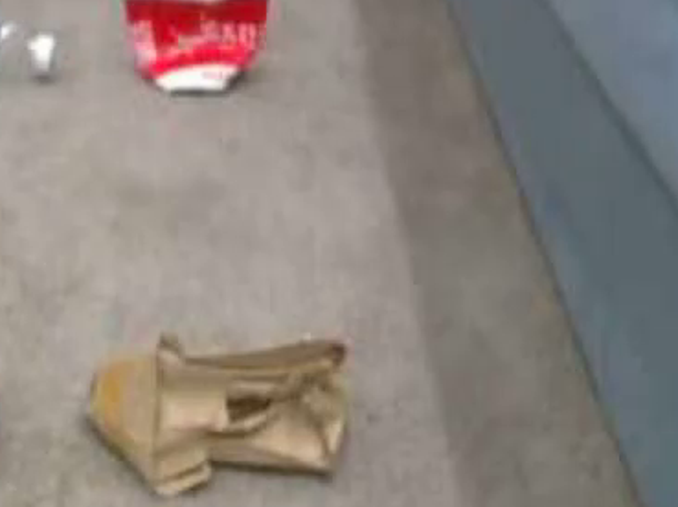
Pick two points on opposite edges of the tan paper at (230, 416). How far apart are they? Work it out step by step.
Actual size ≈ 17.4 cm
Opposite edges: (90, 416), (344, 416)
Apparent size = 344 - 90 = 254 px
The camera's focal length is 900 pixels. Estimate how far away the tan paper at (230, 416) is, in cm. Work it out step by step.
Distance from the camera = focal length × actual size / apparent size = 900 × 17.4 / 254 = 61.7 cm
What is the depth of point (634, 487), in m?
0.62
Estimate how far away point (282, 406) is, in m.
0.62
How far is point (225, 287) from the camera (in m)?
0.75
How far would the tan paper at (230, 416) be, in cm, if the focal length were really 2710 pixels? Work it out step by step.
Distance from the camera = focal length × actual size / apparent size = 2710 × 17.4 / 254 = 185.6 cm
